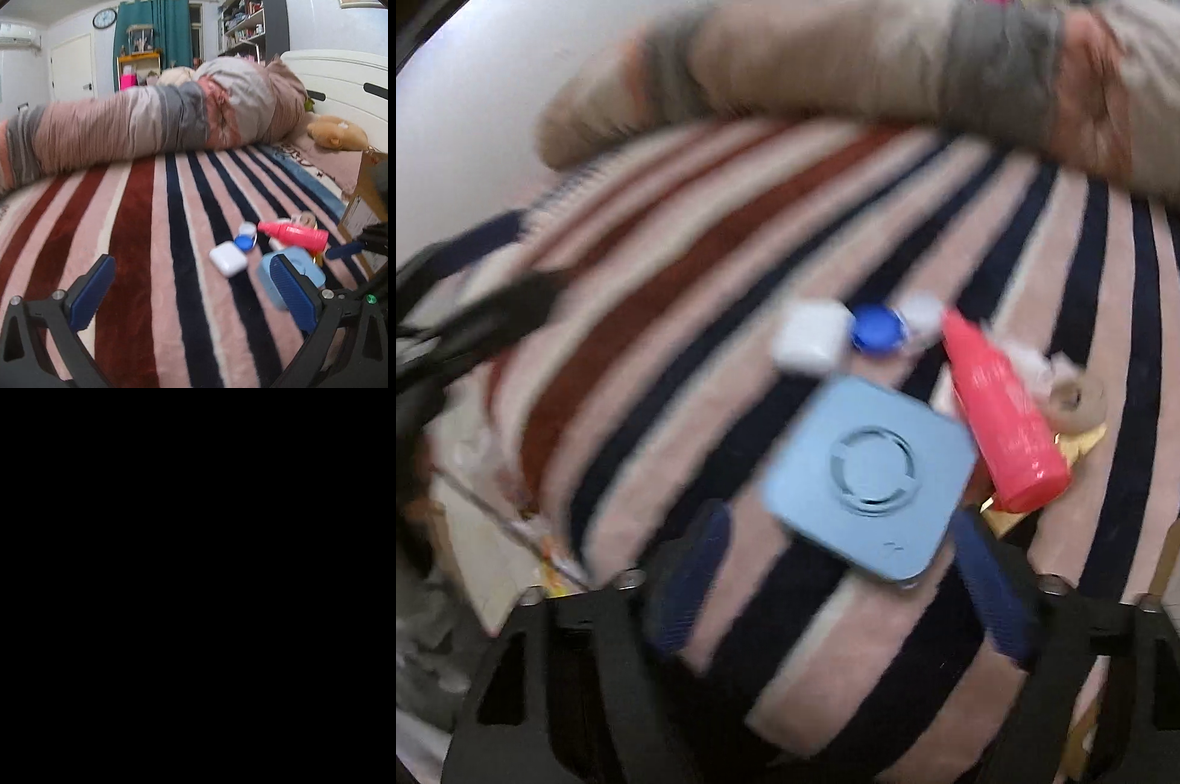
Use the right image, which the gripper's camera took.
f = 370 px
Question: What's the minimum gripper opening that fits around the blue cap at x=877, y=329?
Options: 0.03 m | 0.06 m | 0.02 m
Answer: 0.03 m

Question: Report the depth value at the blue cap at x=877, y=329.
Options: 0.11 m | 0.80 m | 0.41 m | 0.21 m
Answer: 0.21 m

